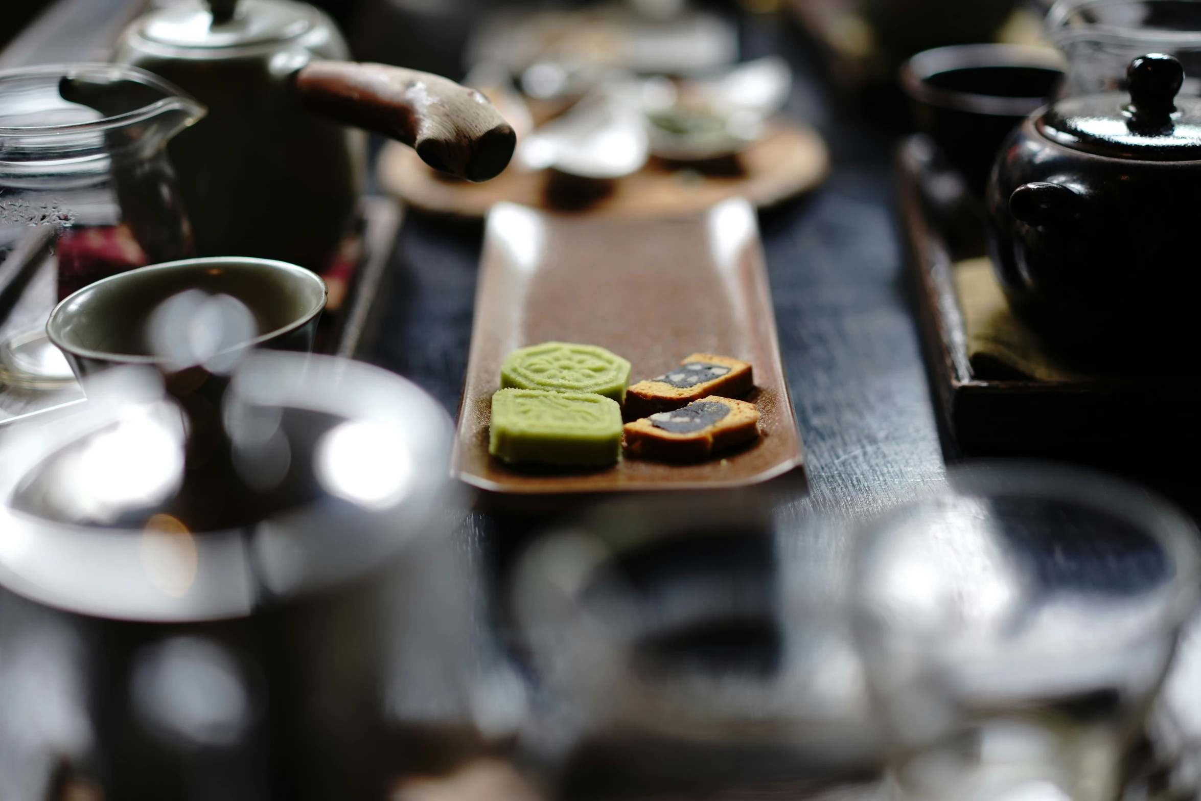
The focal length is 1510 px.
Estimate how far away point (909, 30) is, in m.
0.821
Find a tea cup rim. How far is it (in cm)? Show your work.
Pixel: (176, 266)
Edges: (46, 325), (324, 282)
Size in pixels = √((324 − 46)² + (325 − 282)²) = 281 px
Physical size ≈ 7.8 cm
Depth = focal length × physical size ÷ size in pixels = 1510 × 7.8 ÷ 281 = 41.9 cm
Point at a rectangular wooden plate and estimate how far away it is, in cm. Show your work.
Pixel: (630, 320)
Edges: (477, 317), (777, 344)
Size in pixels = √((777 − 477)² + (344 − 317)²) = 301 px
Physical size ≈ 11.2 cm
Depth = focal length × physical size ÷ size in pixels = 1510 × 11.2 ÷ 301 = 56.2 cm
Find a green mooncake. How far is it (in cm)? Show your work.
Pixel: (555, 428)
Edges: (491, 423), (621, 431)
Size in pixels = √((621 − 491)² + (431 − 423)²) = 130 px
Physical size ≈ 3.8 cm
Depth = focal length × physical size ÷ size in pixels = 1510 × 3.8 ÷ 130 = 44.1 cm
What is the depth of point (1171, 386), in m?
0.469
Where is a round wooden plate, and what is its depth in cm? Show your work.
Pixel: (634, 192)
Edges: (386, 189), (829, 167)
Size in pixels = √((829 − 386)² + (189 − 167)²) = 444 px
Physical size ≈ 21.2 cm
Depth = focal length × physical size ÷ size in pixels = 1510 × 21.2 ÷ 444 = 72.1 cm
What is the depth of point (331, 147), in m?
0.555
